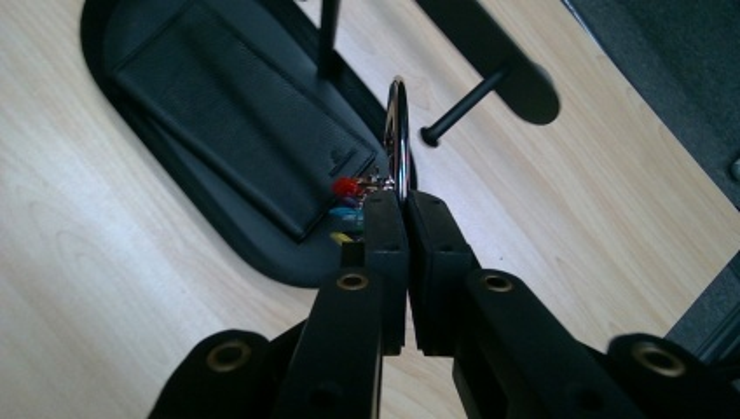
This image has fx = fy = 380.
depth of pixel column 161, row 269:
28.7 cm
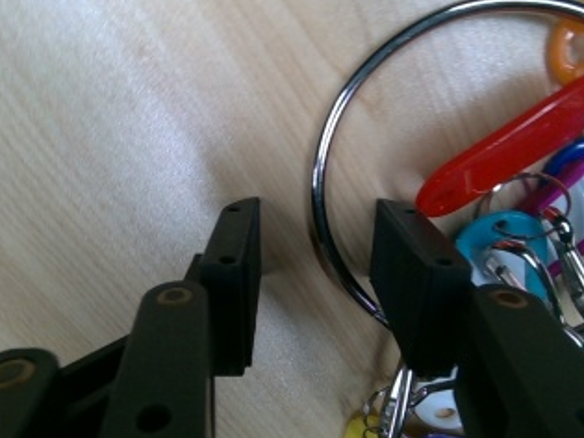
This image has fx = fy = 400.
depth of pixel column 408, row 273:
7.5 cm
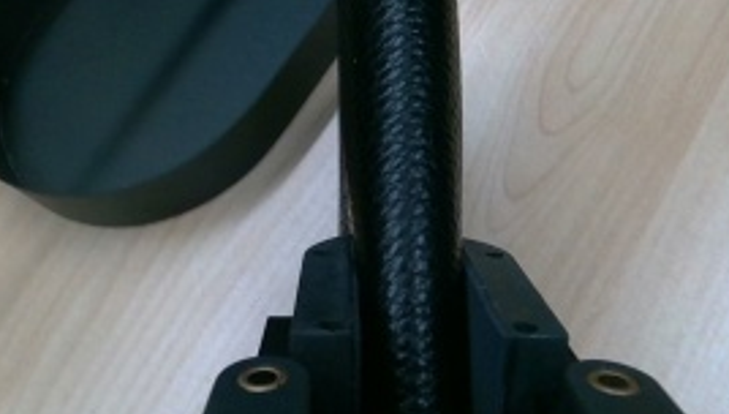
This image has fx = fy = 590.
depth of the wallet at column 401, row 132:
9.9 cm
